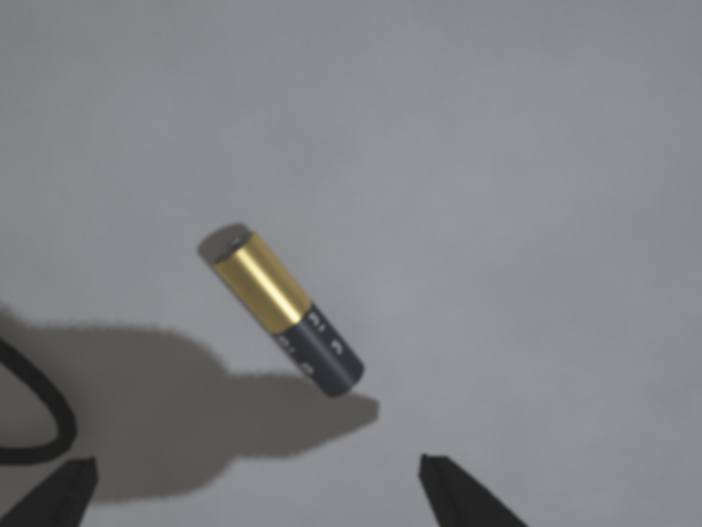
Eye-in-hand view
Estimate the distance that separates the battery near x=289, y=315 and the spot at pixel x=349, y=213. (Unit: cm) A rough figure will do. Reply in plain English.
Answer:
Around 3 cm.
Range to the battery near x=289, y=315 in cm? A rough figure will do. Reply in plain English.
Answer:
That's 13 cm.
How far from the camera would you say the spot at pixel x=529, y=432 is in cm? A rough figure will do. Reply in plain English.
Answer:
Estimated at 17 cm.
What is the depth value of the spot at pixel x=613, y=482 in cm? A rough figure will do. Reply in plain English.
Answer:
The depth is 18 cm.
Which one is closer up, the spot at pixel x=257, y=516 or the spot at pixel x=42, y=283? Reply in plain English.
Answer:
The spot at pixel x=42, y=283 is nearer.
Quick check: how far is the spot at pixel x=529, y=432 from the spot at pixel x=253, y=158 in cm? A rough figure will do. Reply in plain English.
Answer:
~12 cm
